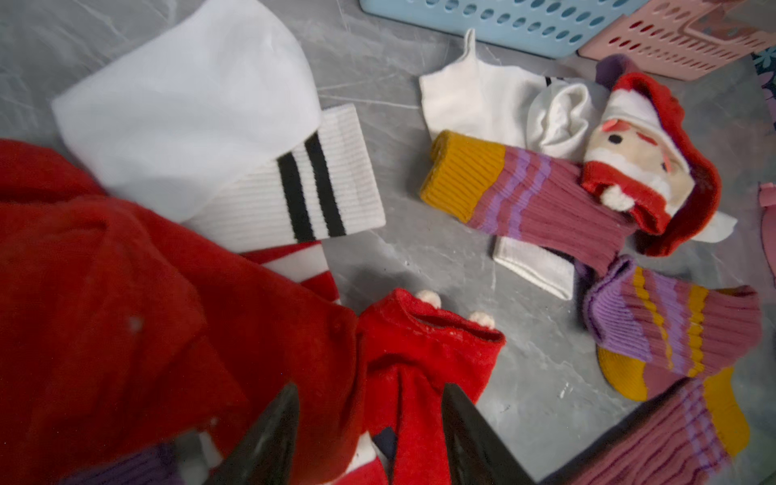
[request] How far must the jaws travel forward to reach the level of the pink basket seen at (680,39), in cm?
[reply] 25.2 cm
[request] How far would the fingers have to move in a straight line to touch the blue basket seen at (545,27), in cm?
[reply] 27.4 cm
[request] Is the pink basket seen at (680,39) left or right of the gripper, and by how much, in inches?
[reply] 11.5 in to the right
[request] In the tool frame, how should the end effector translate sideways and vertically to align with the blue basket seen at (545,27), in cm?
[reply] 13.4 cm to the right; 13.4 cm up
